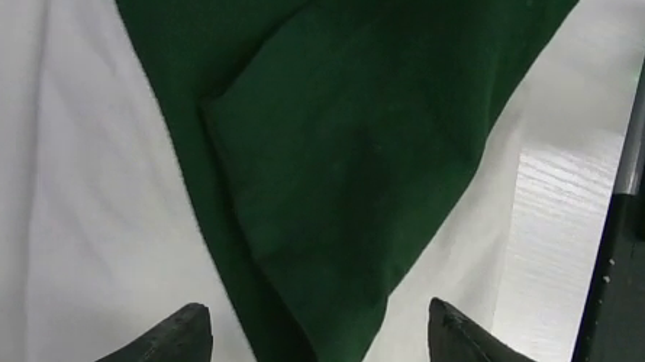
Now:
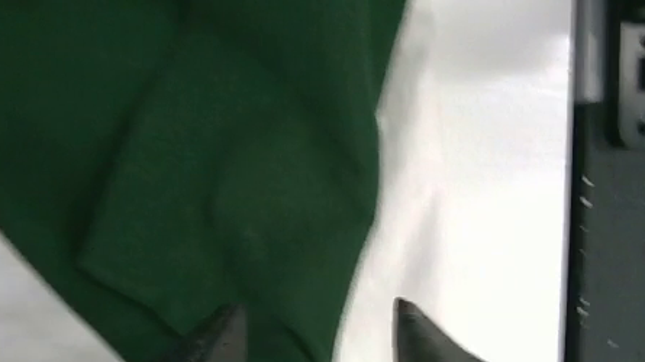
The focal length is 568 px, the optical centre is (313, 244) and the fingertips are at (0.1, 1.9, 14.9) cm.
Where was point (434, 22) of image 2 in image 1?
[530, 92]
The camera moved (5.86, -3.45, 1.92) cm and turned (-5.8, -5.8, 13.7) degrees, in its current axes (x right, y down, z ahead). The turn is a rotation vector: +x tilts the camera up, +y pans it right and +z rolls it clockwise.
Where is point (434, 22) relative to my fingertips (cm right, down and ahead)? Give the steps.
In image 1: (530, 92)
Lens distortion: small
Corrected for the turn = (530, 92) rotated by (5.8, 5.8, -13.7) degrees = (554, -38)
Shift in x = 554 - 434 = 120 px
Pixels from centre = 554 - 313 = 241 px
Depth = (focal length * move right - pixels from centre * move ahead) / shift = (568 * 5.86 - 241 * 1.92) / 120 = (3328.48 - 462.72) / 120 = 2865.76 / 120 = 23.9 cm
Right of the camera = (x - centre x) * depth / focal length = (434 - 313) * 23.9 / 568 = 5.1 cm
Down from the camera = (y - centre y) * depth / focal length = (22 - 244) * 23.9 / 568 = -9.3 cm
From the fingertips = (right, down, depth) - fingertips = (5.1, -9.3, 23.9) - (0.1, 1.9, 14.9) = (5.0, -11.2, 9.0) cm
If I closed now, would that point be between the fingertips? no
